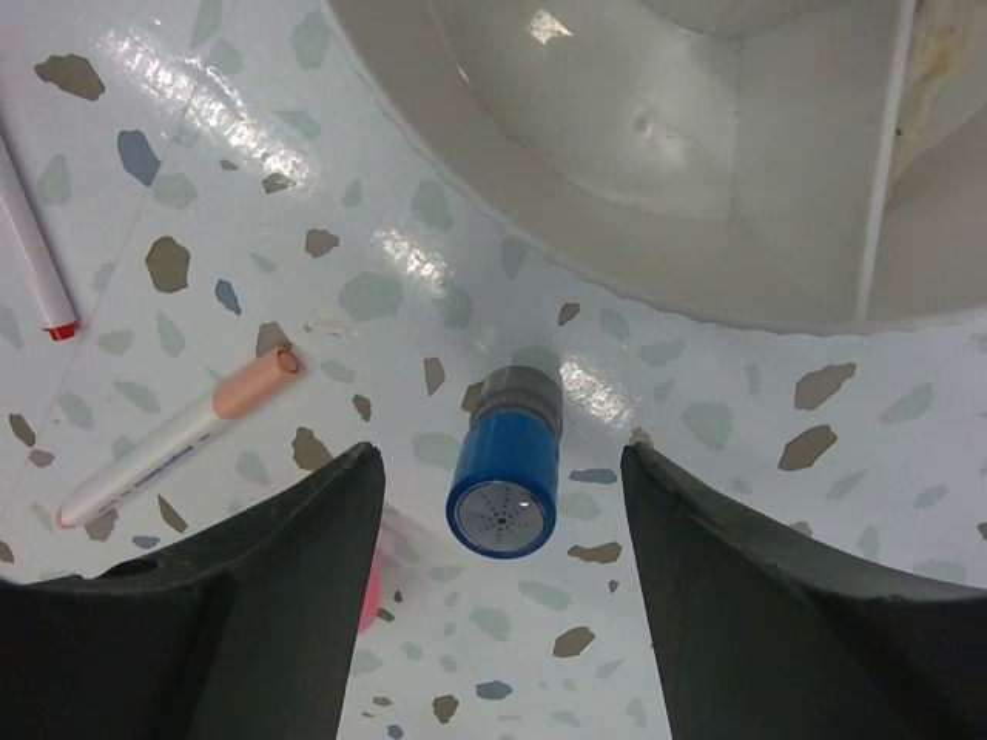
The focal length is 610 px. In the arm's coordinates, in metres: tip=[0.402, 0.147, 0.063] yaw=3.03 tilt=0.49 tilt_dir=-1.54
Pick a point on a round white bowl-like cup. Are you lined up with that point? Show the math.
Round white bowl-like cup: at (648, 153)
Going straight down, the gripper lands at: (500, 449)
Error right in the picture ~ 0.034 m
Error up in the picture ~ 0.068 m
Picture right, in the arm's axes = (cos(yaw), sin(yaw)) = (cos(3.03), sin(3.03)) = (-0.994, 0.111)
Picture up, in the arm's axes = (-sin(yaw), cos(yaw)) = (-0.111, -0.994)
Move = error right * picture right + error up * picture up = 0.034 * (-0.994, 0.111) + 0.068 * (-0.111, -0.994) = (-0.041, -0.064) m
Goal = tip + move = (0.402, 0.147) + (-0.041, -0.064) = (0.361, 0.083) m
Length of the move = sqrt((-0.041)**2 + (-0.064)**2) = 0.076 m
Lined up (within 0.02 m)? 0.076 >= 0.02, so no
